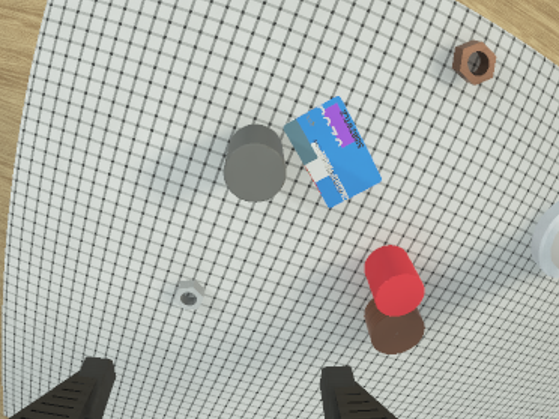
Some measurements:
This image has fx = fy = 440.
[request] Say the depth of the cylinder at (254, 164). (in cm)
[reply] approximately 31.1 centimetres
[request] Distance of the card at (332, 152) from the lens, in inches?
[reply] approximately 14.5 inches
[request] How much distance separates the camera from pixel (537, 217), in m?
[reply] approximately 0.406 metres
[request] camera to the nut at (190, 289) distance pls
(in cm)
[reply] approximately 40.8 centimetres
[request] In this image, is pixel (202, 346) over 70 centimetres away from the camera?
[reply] no
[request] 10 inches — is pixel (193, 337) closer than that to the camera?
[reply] no
